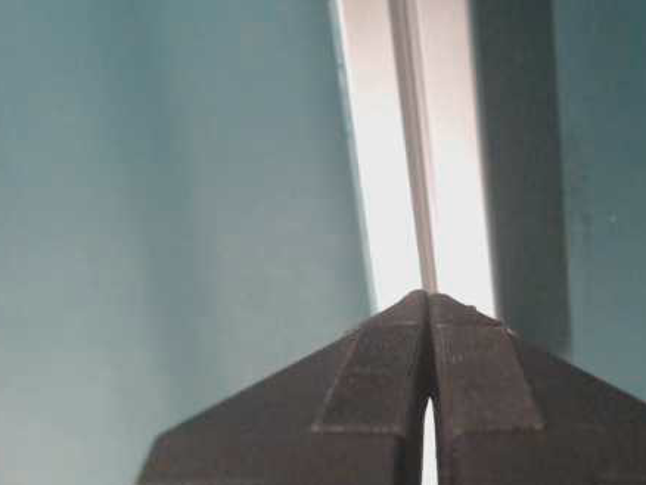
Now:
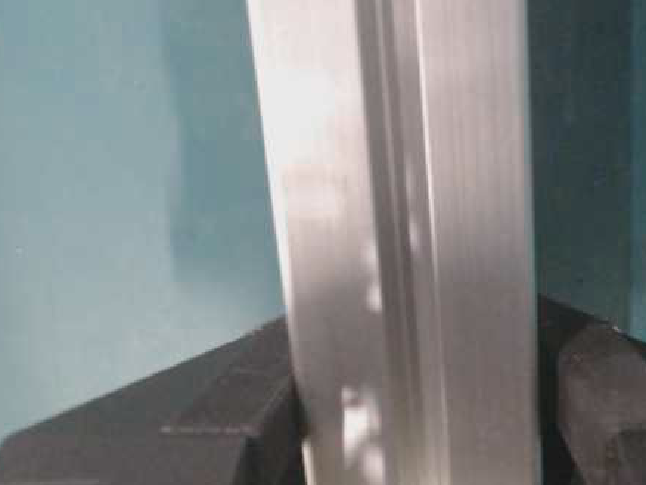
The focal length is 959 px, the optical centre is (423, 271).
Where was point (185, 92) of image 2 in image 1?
[288, 42]
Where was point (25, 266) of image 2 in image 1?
[192, 151]
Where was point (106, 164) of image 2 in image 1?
[242, 87]
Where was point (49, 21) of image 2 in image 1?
[209, 2]
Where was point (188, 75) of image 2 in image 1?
[290, 32]
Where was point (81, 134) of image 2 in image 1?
[227, 69]
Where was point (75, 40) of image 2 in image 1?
[225, 13]
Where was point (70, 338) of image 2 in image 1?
[218, 196]
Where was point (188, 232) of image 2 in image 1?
[290, 127]
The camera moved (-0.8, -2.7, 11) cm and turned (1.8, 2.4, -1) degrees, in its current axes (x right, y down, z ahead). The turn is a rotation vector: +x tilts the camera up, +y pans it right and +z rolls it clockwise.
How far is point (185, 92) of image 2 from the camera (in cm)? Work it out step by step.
Match in image 1: (288, 42)
Lens distortion: small
With the camera's turn undone = (288, 42) rotated by (-1.8, -2.4, 1) degrees = (252, 70)
Disparity in x = 252 − 185 = 67 px
Pixels from centre = 252 − 423 = -171 px
Depth = (focal length × move right − pixels from centre × move ahead) ÷ disparity = (959 × (-0.8) − (-171) × 11) ÷ 67 = (-767.2 − (-1881)) ÷ 67 = 1113.8 ÷ 67 = 16.6 cm
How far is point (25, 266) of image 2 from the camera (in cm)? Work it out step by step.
Match in image 1: (192, 151)
Lens distortion: small
With the camera's turn undone = (192, 151) rotated by (-1.8, -2.4, 1) degrees = (152, 176)
Disparity in x = 152 − 25 = 127 px
Pixels from centre = 152 − 423 = -271 px
Depth = (focal length × move right − pixels from centre × move ahead) ÷ disparity = (959 × (-0.8) − (-271) × 11) ÷ 127 = (-767.2 − (-2981)) ÷ 127 = 2213.8 ÷ 127 = 17.4 cm
